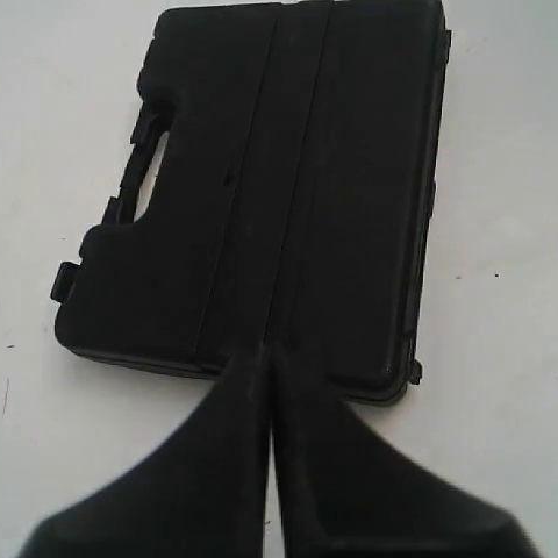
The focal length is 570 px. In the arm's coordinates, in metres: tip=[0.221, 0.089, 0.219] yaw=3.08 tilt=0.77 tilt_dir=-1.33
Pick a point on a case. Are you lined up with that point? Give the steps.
Case: at (274, 187)
Going straight down, the gripper lands at: (366, 456)
Error right in the picture ≈ -0.043 m
Error up in the picture ≈ 0.155 m
Picture right, in the arm's axes = (cos(yaw), sin(yaw)) = (cos(3.08), sin(3.08)) = (-0.998, 0.062)
Picture up, in the arm's axes = (-sin(yaw), cos(yaw)) = (-0.062, -0.998)
Move = error right * picture right + error up * picture up = -0.043 * (-0.998, 0.062) + 0.155 * (-0.062, -0.998) = (0.033, -0.157) m
Goal = tip + move = (0.221, 0.089) + (0.033, -0.157) = (0.254, -0.068) m
Length of the move = sqrt(0.033^2 + (-0.157)^2) = 0.160 m
Lined up (within 0.02 m)? 0.160 >= 0.02, so no
